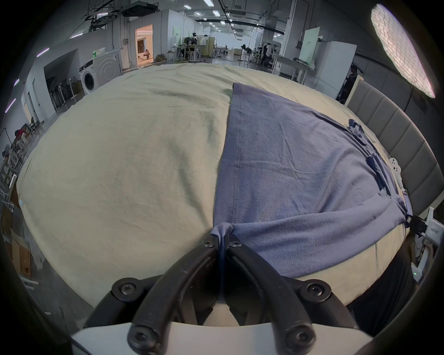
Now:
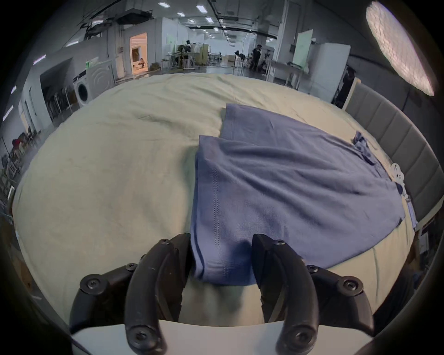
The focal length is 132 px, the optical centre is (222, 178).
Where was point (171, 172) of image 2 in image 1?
[191, 125]
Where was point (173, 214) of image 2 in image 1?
[193, 150]
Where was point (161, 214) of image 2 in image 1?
[183, 150]
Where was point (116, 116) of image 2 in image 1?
[134, 93]
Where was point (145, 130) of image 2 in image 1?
[165, 101]
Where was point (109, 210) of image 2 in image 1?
[133, 151]
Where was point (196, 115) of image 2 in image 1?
[208, 93]
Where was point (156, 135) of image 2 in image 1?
[176, 104]
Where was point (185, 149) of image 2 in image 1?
[201, 113]
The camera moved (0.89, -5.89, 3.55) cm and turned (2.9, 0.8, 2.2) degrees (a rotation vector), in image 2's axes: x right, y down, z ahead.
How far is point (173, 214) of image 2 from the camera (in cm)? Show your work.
Match in image 1: (193, 150)
Lens distortion: small
Without the rotation = (193, 150) rotated by (-2.9, -0.8, -2.2) degrees = (190, 158)
Parallax in y = 158 - 214 = -56 px
Pixels from centre = 158 - 178 = -20 px
Depth = (focal length · move down - pixels from centre · move ahead) / parallax = (132 · (-5.89) - (-20) · 3.55) / (-56) = (-777.48 - (-71)) / (-56) = -706.48 / (-56) = 12.6 cm
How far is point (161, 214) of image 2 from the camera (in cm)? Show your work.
Match in image 1: (183, 150)
Lens distortion: too large to triangulate
Depth by eye ≈ 11.6 cm
